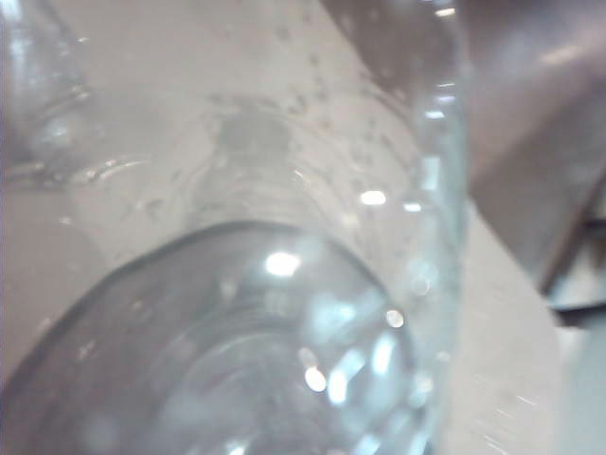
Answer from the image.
Point (419,246) appears at a camera distance of 26.9 cm.
A string stretched from point (433,273) to point (391,248) would measure 3.7 cm.
The distance between the lens and point (391,248) is 25.3 cm.
Seen from the camera, point (474,307) lies at a depth of 29.9 cm.
From the lens, point (540,309) is about 36.6 cm away.
